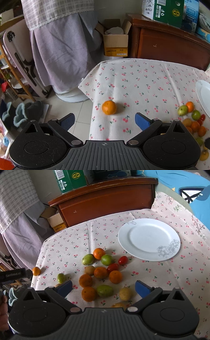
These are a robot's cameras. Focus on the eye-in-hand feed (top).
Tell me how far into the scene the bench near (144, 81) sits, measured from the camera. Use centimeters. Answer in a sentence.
From where the picture was taken, the bench near (144, 81) is about 26.6 cm away.

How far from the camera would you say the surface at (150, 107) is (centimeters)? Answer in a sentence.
The distance between the lens and the surface at (150, 107) is 21.5 cm.

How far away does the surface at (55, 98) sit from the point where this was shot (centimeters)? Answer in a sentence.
The distance between the lens and the surface at (55, 98) is 63.5 cm.

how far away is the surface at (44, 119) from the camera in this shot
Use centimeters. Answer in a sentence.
From the viewpoint of this photo, the surface at (44, 119) is 52.1 cm away.

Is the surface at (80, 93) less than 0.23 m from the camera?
No.

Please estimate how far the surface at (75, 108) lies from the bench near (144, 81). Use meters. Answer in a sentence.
The distance separating the surface at (75, 108) and the bench near (144, 81) is roughly 0.461 m.

